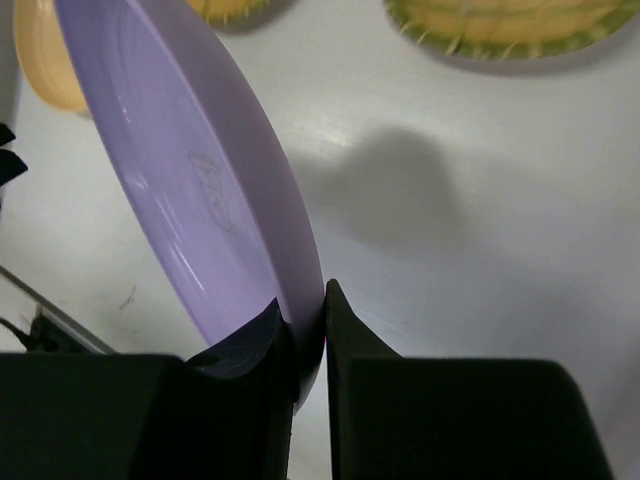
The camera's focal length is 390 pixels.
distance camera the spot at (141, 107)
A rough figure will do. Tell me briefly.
Roughly 188 millimeters.
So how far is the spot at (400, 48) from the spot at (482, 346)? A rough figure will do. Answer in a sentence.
That's roughly 242 millimeters.
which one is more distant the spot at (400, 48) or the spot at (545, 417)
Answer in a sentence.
The spot at (400, 48) is deeper.
